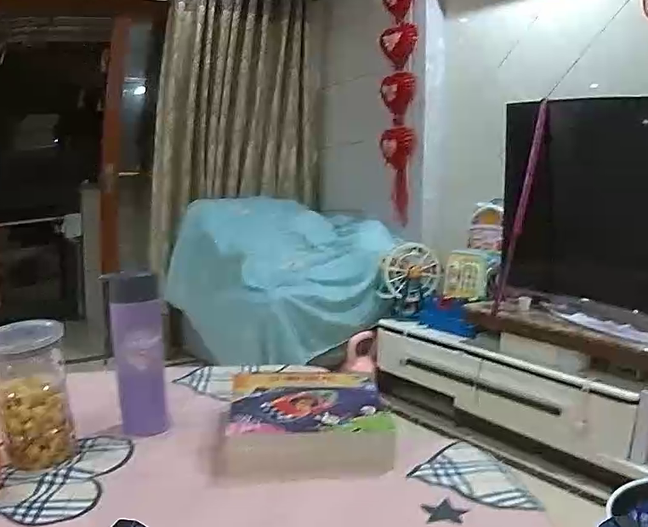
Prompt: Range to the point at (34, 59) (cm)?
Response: 297

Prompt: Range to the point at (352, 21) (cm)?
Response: 295

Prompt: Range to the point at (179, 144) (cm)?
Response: 273

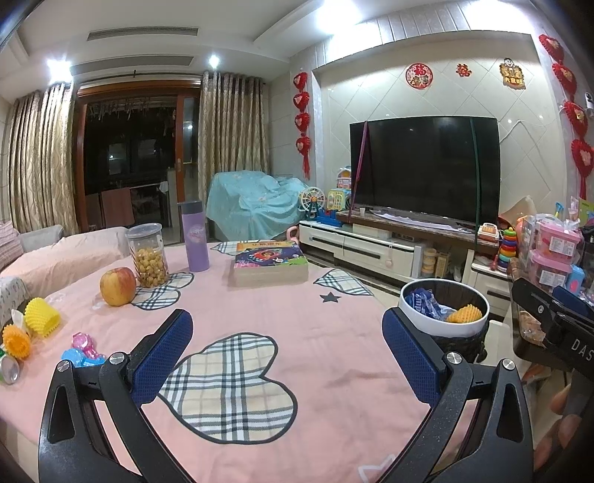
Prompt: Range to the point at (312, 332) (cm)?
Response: 36

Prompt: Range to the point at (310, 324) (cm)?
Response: 38

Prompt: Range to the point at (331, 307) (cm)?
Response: 44

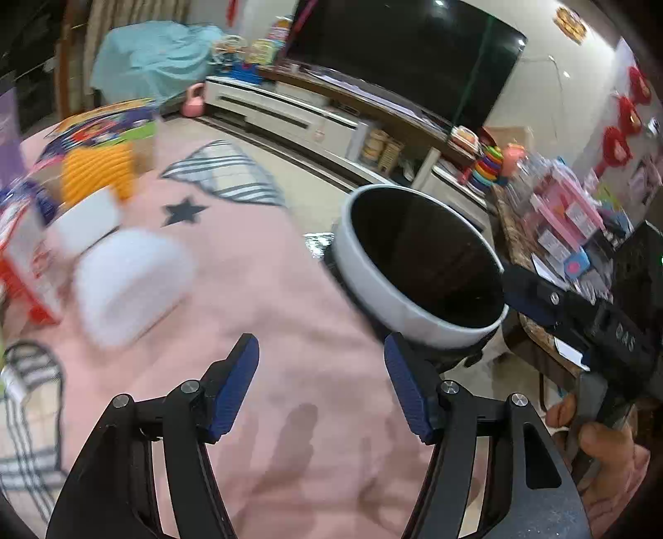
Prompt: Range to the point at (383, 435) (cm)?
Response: 14

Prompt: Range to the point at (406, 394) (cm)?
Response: 8

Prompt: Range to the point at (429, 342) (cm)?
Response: 18

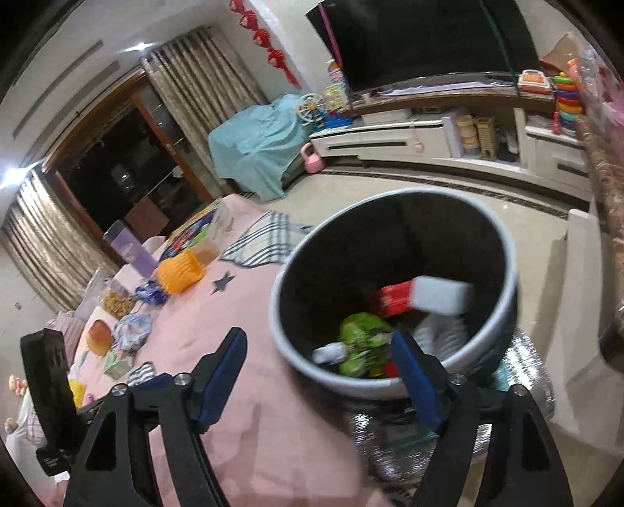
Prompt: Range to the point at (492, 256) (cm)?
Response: 15

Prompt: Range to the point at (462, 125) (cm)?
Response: 81

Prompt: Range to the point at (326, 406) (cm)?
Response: 17

